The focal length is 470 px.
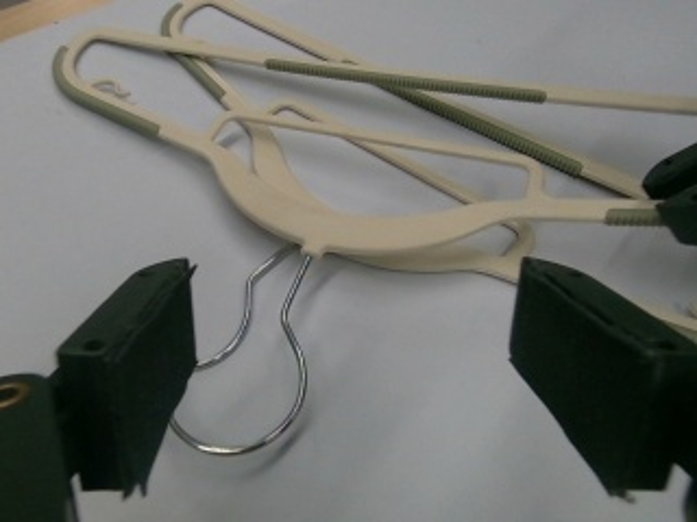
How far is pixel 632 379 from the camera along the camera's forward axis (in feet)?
0.241

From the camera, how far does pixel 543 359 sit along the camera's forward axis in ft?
0.313

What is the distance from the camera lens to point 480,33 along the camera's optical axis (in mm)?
328

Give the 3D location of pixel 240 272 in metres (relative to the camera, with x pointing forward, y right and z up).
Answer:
(0.192, -0.045, -0.005)

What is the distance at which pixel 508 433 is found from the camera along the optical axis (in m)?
0.161

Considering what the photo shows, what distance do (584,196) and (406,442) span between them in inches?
6.01

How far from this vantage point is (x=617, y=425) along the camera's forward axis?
0.253 ft

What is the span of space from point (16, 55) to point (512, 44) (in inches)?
12.64

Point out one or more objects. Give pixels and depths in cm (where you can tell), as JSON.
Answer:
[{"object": "metal hook", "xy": [303, 364], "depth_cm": 16.9}, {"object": "top hanger", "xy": [356, 229]}]

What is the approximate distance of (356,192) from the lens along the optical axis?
0.742ft

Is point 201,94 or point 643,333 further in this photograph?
point 201,94

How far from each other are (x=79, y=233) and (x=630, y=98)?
29.0 cm

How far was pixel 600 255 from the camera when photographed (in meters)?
0.213

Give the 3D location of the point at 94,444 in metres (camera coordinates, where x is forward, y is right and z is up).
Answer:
(0.064, -0.036, -0.026)

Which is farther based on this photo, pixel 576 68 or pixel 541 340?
pixel 576 68

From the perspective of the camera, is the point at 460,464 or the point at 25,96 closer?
the point at 460,464

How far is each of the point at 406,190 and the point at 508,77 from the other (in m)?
0.124

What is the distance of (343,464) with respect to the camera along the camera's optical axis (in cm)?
15.0
